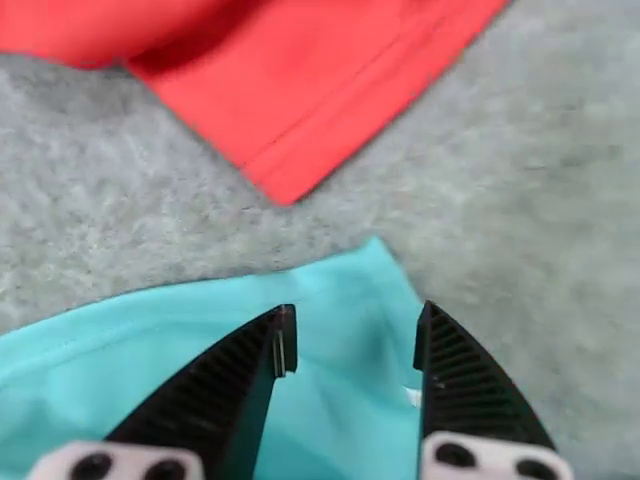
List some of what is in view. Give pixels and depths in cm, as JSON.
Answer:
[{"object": "teal shirt", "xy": [200, 331], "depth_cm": 15.5}, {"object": "red shirt", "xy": [300, 81], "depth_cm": 13.5}]

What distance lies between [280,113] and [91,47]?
5.2 cm

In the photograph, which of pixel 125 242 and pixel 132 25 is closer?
pixel 132 25

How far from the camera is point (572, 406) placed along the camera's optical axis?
0.187m

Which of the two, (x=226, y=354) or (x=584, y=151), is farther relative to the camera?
(x=584, y=151)

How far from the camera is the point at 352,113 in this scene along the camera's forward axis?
13.5 cm

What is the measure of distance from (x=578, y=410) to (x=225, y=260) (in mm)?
157

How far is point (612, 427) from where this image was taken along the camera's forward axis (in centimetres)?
19.2

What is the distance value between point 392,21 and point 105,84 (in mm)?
86

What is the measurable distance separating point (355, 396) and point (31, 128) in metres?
0.138

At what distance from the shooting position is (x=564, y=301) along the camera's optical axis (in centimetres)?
17.1

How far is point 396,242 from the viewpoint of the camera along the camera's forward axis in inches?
6.23

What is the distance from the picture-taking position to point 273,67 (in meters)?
0.134

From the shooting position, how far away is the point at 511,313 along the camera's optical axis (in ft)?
0.559

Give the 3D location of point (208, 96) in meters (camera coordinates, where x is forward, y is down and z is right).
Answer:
(0.134, -0.041, -0.030)

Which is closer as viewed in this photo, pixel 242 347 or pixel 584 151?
pixel 242 347

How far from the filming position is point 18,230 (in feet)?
0.481

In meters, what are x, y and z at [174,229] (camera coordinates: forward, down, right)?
(0.151, -0.002, -0.045)
